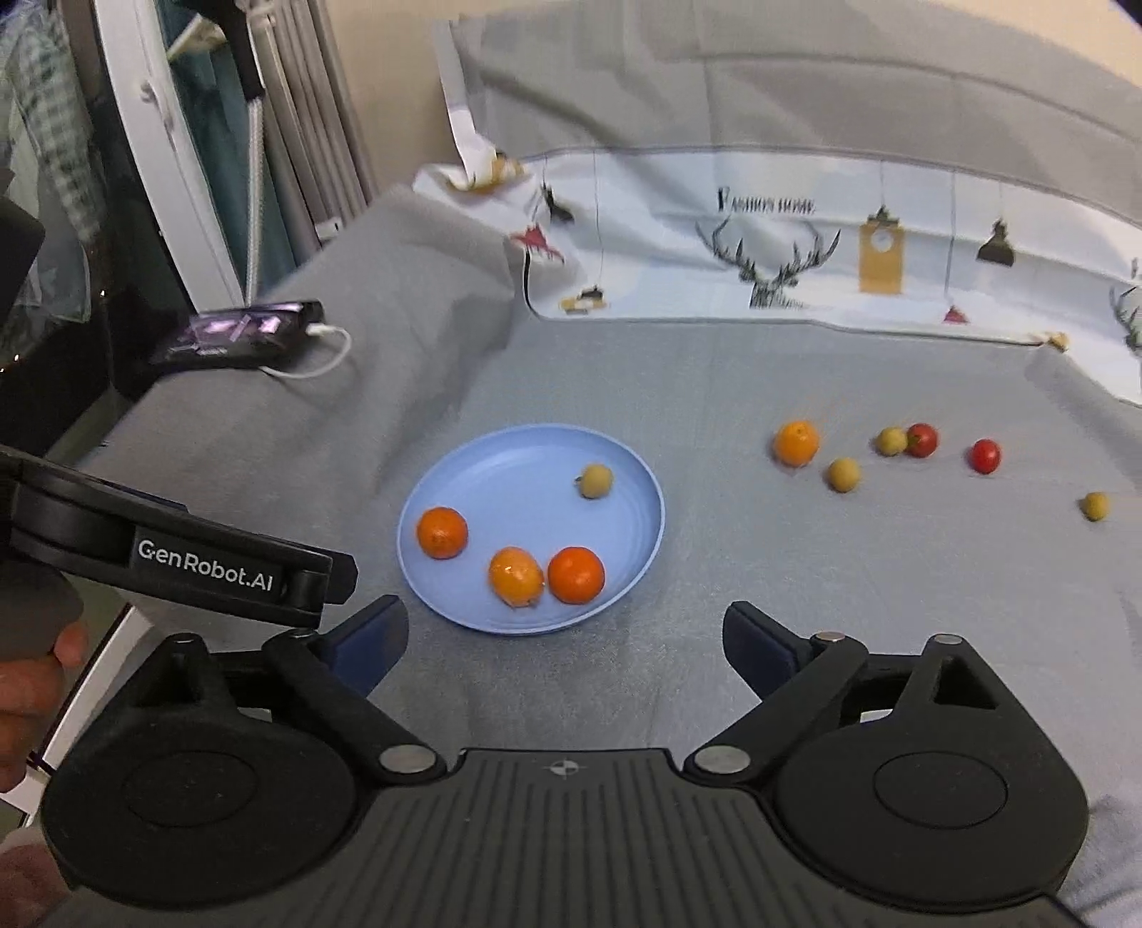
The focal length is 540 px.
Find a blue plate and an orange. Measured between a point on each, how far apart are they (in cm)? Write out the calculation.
Blue plate: pixel (509, 481), depth ≈ 43.5 cm
Orange: pixel (577, 575), depth ≈ 34.1 cm
Difference in the image plane ≈ 8.0 cm
Depth difference = 43.5 - 34.1 = 9.4 cm
Total distance = √(difference in the image plane² + depth difference²) = √(8.0² + 9.4²) = 12.3 cm
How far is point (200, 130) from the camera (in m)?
0.66
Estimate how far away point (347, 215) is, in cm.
89.4
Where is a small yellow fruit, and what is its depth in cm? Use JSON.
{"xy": [842, 472], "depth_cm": 38.8}
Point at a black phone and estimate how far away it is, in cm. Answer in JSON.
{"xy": [251, 336], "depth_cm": 35.7}
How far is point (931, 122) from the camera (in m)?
0.42
